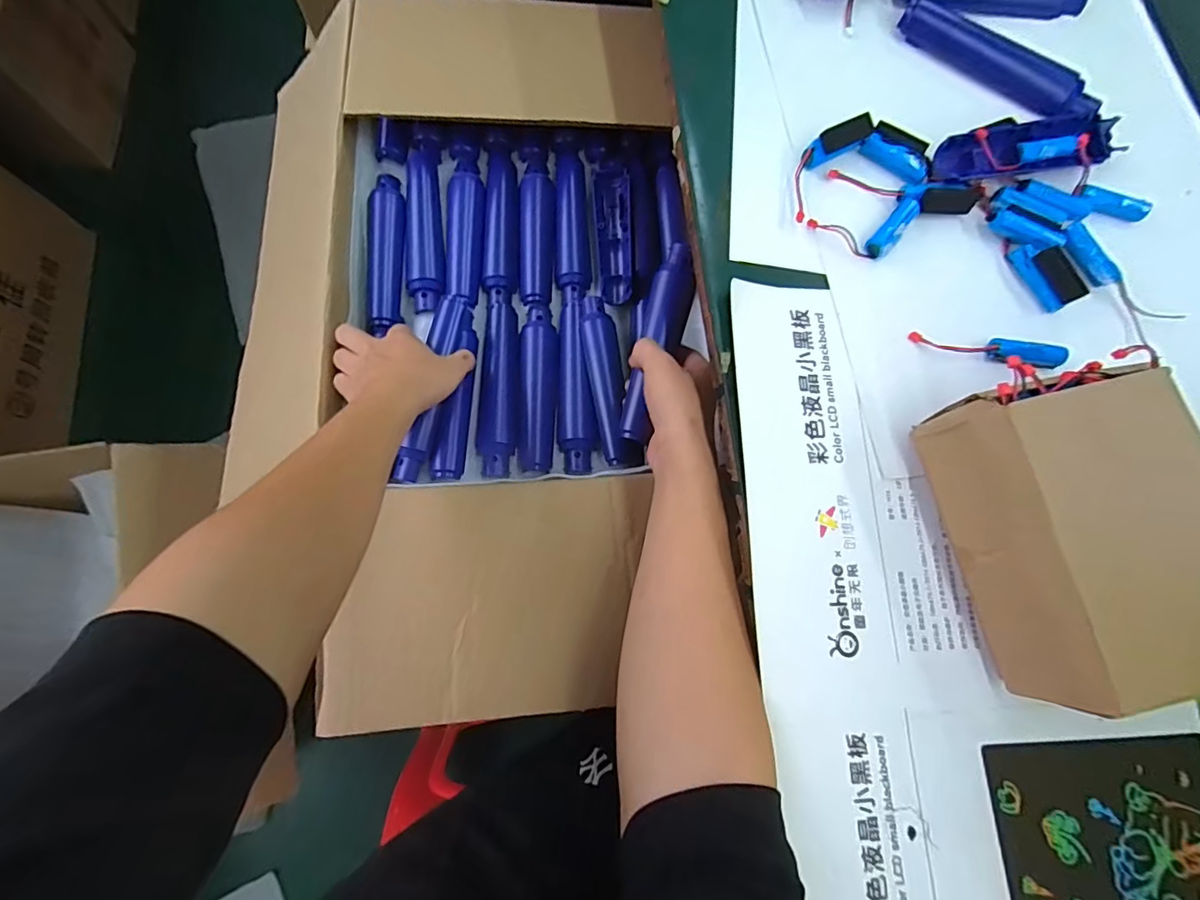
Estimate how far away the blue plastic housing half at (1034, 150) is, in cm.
37.6
